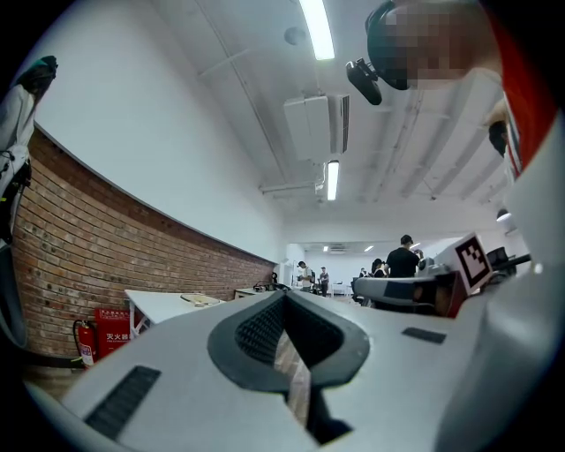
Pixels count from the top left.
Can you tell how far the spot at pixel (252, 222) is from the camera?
That's 2.58 metres.

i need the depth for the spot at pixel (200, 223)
Depth: 1.39 metres.

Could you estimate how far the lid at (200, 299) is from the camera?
I'd estimate 0.91 metres.

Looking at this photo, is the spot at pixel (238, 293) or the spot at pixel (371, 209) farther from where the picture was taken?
It's the spot at pixel (371, 209).

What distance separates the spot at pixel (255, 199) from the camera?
Close to 2.71 metres.

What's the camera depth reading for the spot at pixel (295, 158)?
Looks like 2.74 metres.

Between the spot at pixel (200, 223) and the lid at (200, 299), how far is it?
Somewhere around 0.84 metres.

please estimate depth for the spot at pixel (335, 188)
2.78 metres from the camera.

